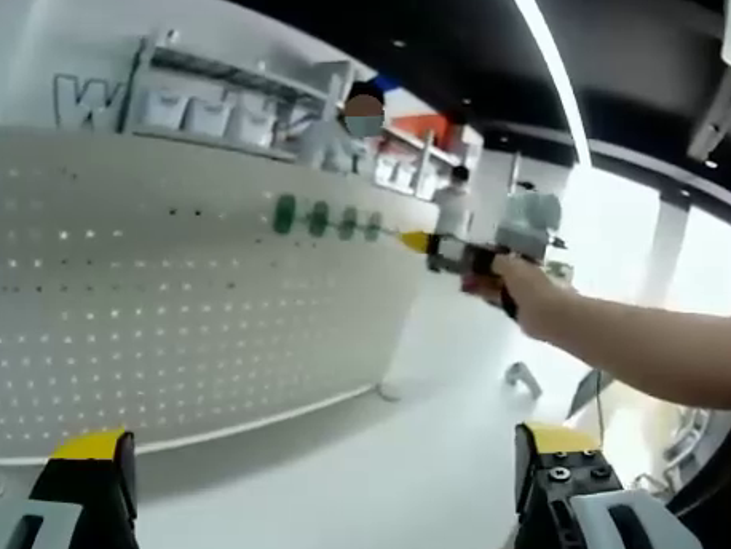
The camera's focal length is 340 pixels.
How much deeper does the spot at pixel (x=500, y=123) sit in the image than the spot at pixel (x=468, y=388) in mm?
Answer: Just about 3788 mm.
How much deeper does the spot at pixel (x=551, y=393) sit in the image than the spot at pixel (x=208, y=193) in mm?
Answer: Just about 519 mm.
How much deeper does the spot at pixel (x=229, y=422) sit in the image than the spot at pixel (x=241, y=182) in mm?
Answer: Just about 100 mm.
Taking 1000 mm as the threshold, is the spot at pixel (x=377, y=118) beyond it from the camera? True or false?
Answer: true
